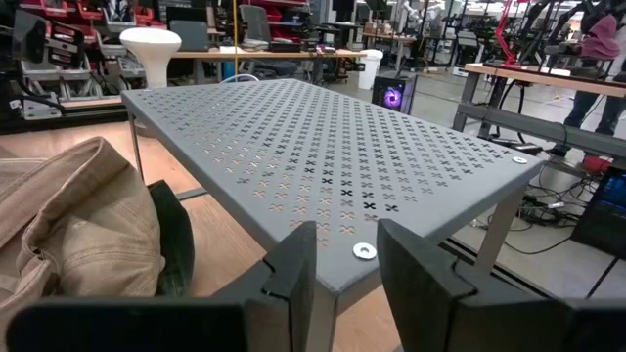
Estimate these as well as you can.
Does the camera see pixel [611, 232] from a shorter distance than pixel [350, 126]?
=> No.
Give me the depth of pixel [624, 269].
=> 159.0 centimetres.
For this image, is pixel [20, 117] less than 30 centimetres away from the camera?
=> No.
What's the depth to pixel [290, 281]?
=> 6.3 centimetres.
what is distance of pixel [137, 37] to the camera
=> 51.4 centimetres.
